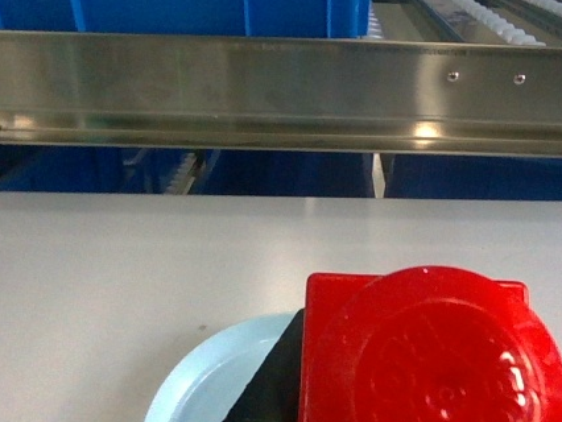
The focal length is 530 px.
distant one of the surface at (x=301, y=27), the pale blue plate at (x=195, y=410): The surface at (x=301, y=27).
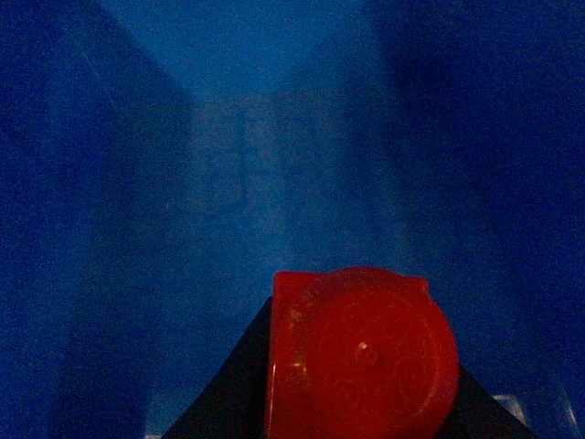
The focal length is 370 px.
distant one of the surface at (x=355, y=43), the red block at (x=360, y=360): The surface at (x=355, y=43).
